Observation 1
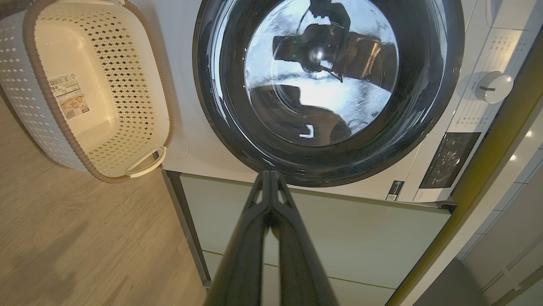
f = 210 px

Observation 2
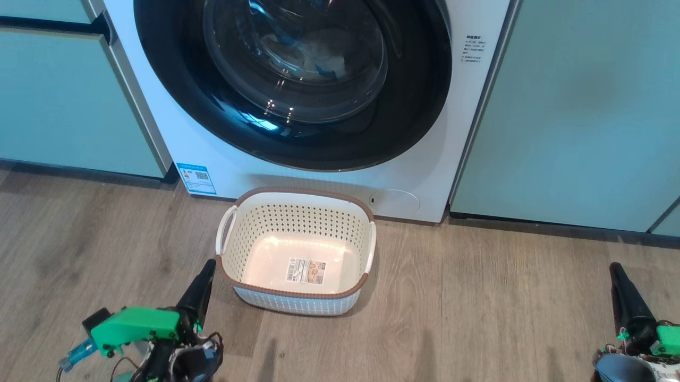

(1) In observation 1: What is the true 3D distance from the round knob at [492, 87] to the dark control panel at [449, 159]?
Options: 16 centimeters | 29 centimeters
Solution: 16 centimeters
